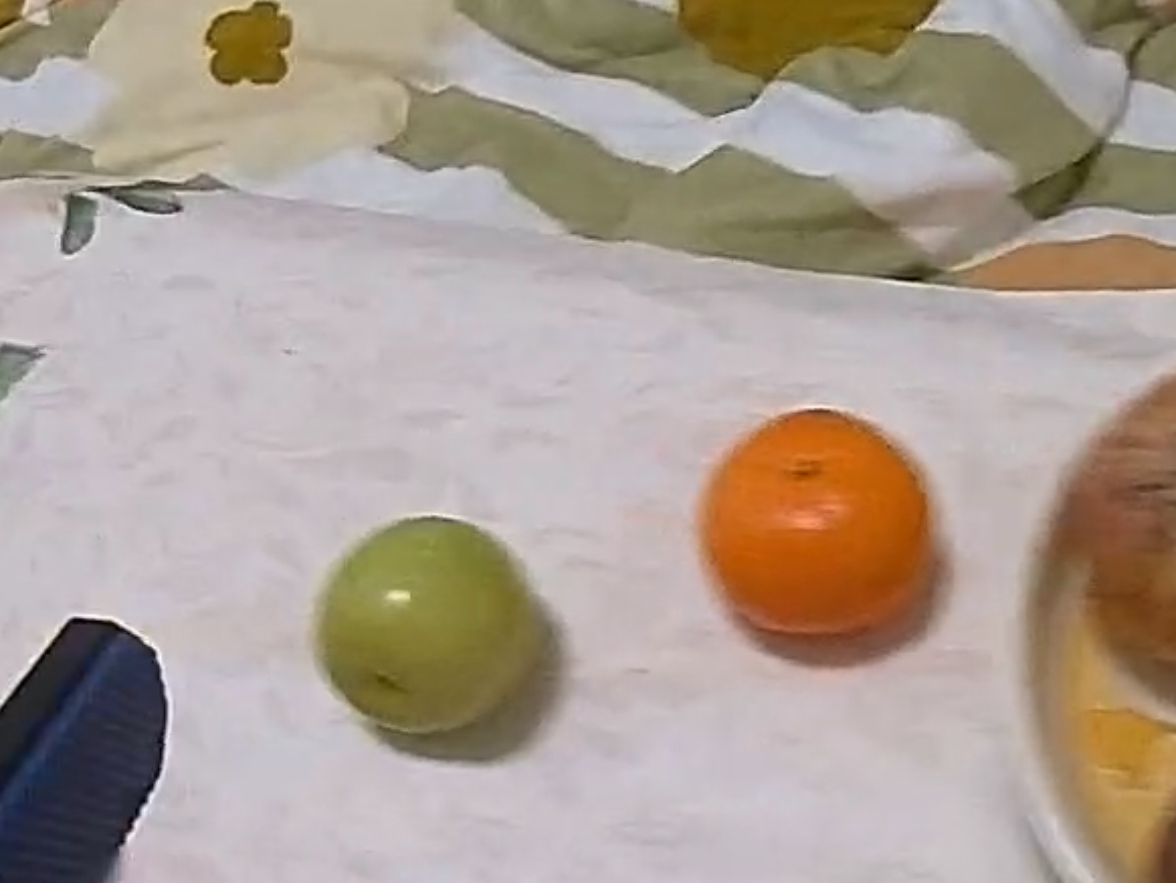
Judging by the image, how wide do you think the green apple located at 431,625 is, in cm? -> 5.7cm
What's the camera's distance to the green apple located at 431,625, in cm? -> 27.8cm
